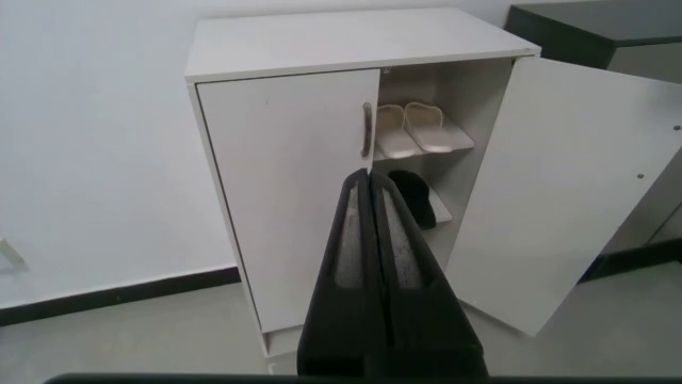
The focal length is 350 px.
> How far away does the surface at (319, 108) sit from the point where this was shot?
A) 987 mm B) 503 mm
B
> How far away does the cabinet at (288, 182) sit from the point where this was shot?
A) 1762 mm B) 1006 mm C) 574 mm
C
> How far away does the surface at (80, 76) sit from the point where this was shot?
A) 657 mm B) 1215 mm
A
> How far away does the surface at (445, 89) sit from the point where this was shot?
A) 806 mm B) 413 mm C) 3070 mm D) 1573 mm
A
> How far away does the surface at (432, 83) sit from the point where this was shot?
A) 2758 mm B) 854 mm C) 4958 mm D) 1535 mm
B
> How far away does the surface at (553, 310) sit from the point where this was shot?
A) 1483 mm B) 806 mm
B
